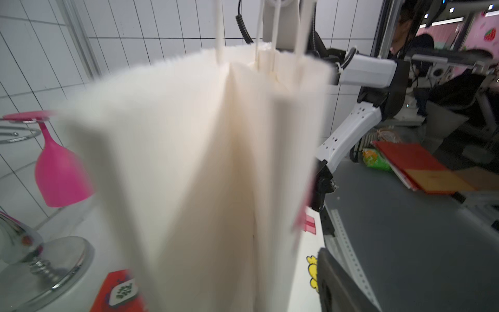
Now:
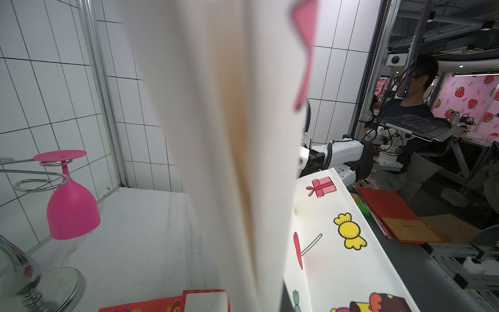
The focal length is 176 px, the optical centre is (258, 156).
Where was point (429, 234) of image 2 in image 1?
[460, 184]
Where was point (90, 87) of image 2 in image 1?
[70, 52]
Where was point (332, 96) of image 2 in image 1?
[345, 31]
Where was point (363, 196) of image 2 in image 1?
[382, 150]
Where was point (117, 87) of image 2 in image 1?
[100, 50]
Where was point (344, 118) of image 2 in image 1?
hidden
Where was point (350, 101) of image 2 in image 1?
[367, 36]
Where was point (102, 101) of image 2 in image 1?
[87, 68]
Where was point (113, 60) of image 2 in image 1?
[90, 17]
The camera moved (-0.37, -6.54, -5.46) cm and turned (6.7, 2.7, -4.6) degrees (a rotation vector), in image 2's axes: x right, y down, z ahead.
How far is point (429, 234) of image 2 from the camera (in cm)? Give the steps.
In image 1: (460, 184)
Lens distortion: small
Corrected for the turn = (460, 184) rotated by (-6.7, -2.7, 4.6) degrees = (444, 219)
Parallax in x = 444 - 429 = 15 px
Pixels from centre = 444 - 258 = 186 px
Depth = (focal length * move right - pixels from centre * move ahead) / parallax = (176 * (-0.37) - 186 * (-5.46)) / 15 = (-65.12 - (-1015.56)) / 15 = 950.44 / 15 = 63.4 cm
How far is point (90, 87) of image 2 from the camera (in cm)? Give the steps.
In image 1: (70, 52)
Lens distortion: small, but non-square pixels can throw off triangulation
Depth: about 62.4 cm
